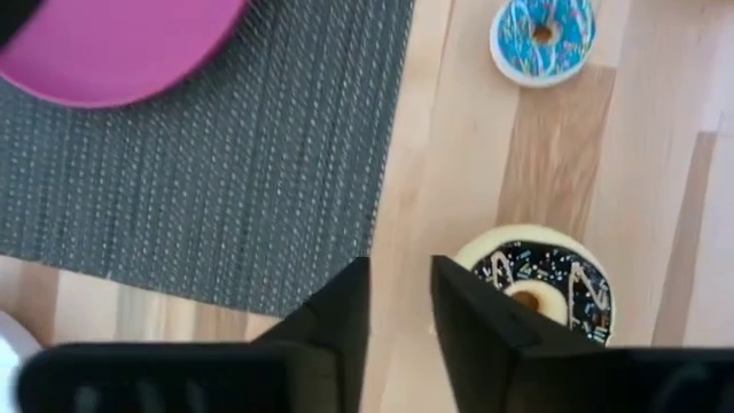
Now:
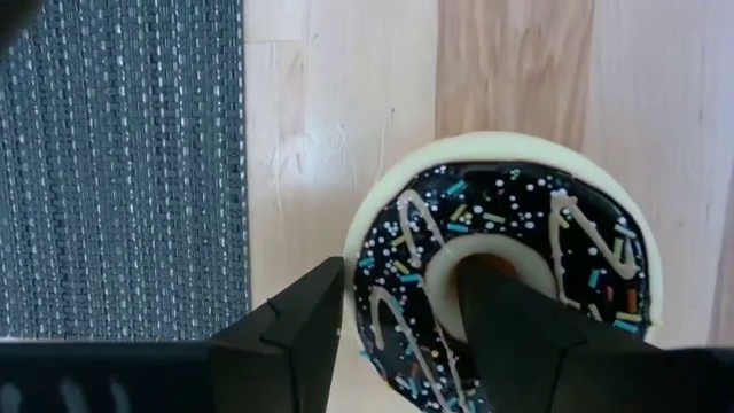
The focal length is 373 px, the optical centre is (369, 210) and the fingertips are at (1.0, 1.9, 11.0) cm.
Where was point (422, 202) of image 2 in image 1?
[506, 259]
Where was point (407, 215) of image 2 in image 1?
[496, 265]
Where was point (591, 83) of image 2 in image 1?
[592, 204]
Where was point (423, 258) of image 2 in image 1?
[500, 289]
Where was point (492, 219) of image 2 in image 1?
[541, 273]
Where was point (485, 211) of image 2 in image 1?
[538, 268]
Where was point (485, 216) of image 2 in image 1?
[538, 271]
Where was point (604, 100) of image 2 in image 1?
[599, 215]
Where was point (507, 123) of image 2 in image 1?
[540, 218]
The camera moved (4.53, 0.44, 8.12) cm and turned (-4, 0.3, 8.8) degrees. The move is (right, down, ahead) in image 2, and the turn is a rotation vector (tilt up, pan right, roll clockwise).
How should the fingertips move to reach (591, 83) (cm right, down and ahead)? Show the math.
Match in image 1: (592, 204)
Lens distortion: small
Without the rotation = (592, 204) rotated by (4, -0.3, -8.8) degrees = (585, 144)
Parallax in y = 144 - 83 = 61 px
Pixels from centre = 144 - 210 = -66 px
Depth = (focal length * move down - pixels from centre * move ahead) / parallax = (373 * 0.44 - (-66) * 8.12) / 61 = (164.12 - (-535.92)) / 61 = 700.04 / 61 = 11.5 cm
Right of the camera = (x - centre x) * depth / focal length = (591 - 369) * 11.5 / 373 = 6.8 cm
Down from the camera = (y - centre y) * depth / focal length = (83 - 210) * 11.5 / 373 = -3.9 cm
Offset = (right, down, depth) - fingertips = (6.8, -3.9, 11.5) - (1.0, 1.9, 11.0) = (5.8, -5.8, 0.5) cm
Between the fingers? no
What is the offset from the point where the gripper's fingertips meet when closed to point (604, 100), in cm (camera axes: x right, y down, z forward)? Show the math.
Match in image 1: (599, 215)
Lens distortion: small
Without the rotation = (599, 215) rotated by (4, -0.3, -8.8) degrees = (593, 154)
Parallax in y = 154 - 100 = 54 px
Pixels from centre = 154 - 210 = -56 px
Depth = (focal length * move down - pixels from centre * move ahead) / parallax = (373 * 0.44 - (-56) * 8.12) / 54 = (164.12 - (-454.72)) / 54 = 618.84 / 54 = 11.5 cm
Right of the camera = (x - centre x) * depth / focal length = (604 - 369) * 11.5 / 373 = 7.2 cm
Down from the camera = (y - centre y) * depth / focal length = (100 - 210) * 11.5 / 373 = -3.4 cm
Offset = (right, down, depth) - fingertips = (7.2, -3.4, 11.5) - (1.0, 1.9, 11.0) = (6.2, -5.3, 0.5) cm
Between the fingers? no
